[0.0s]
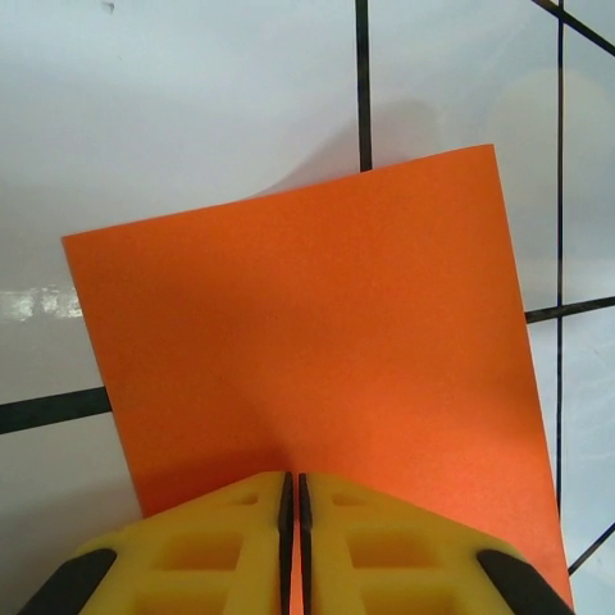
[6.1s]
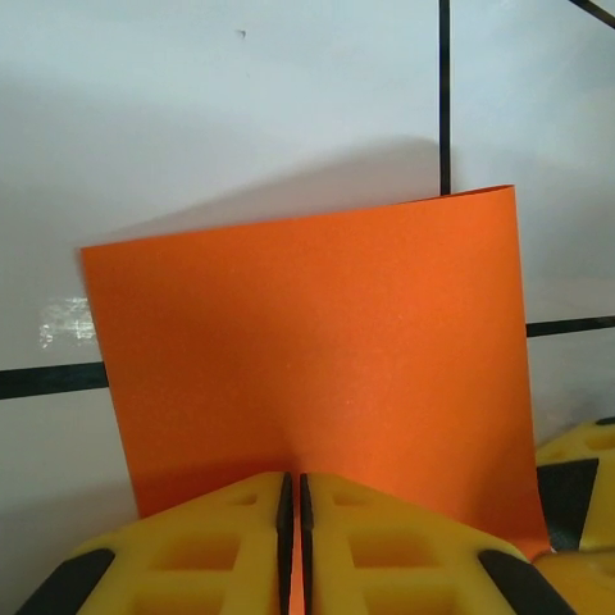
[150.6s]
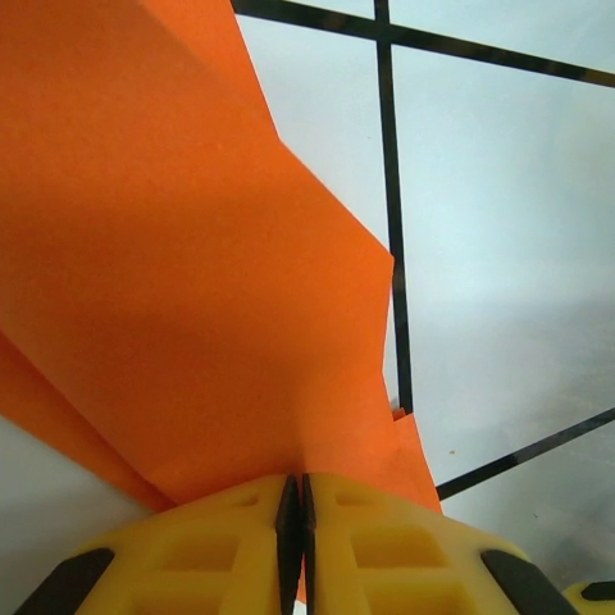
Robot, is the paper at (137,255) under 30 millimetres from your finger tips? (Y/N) N
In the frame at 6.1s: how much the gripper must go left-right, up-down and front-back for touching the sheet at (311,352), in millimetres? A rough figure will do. right 3 millimetres, then up 23 millimetres, then forward 13 millimetres
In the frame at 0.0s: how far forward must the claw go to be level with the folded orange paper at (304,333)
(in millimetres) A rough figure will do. about 14 millimetres
